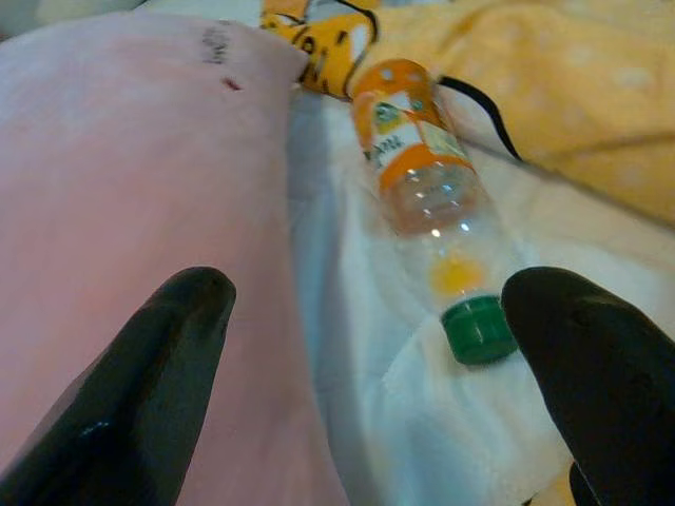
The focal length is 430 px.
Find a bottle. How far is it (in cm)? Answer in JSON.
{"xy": [458, 257], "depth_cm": 20.9}
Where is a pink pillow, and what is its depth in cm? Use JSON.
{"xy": [143, 120], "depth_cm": 18.5}
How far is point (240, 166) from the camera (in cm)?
20.0
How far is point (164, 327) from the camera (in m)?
0.072
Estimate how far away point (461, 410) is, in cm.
17.7
